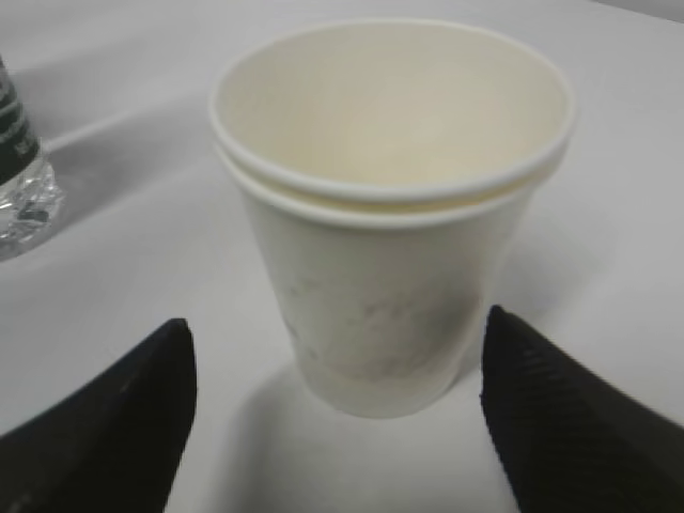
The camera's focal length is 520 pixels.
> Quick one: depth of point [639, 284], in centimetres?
18.4
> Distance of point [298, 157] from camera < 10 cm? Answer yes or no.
No.
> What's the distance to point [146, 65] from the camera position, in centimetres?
34.5
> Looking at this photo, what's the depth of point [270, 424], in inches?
5.9
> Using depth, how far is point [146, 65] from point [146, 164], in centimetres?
12.2
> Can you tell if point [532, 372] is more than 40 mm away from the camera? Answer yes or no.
Yes.
